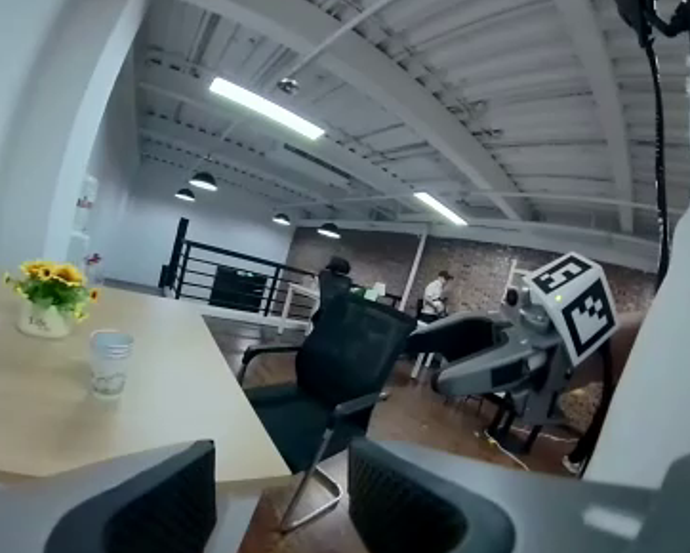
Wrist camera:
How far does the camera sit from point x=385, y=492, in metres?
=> 0.085 metres
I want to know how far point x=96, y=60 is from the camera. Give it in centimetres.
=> 86.4 centimetres
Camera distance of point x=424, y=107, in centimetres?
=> 238.6 centimetres
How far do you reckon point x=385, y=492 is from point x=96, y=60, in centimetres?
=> 179.2 centimetres
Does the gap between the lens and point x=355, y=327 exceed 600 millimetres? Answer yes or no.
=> Yes
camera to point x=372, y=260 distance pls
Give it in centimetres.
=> 538.2 centimetres
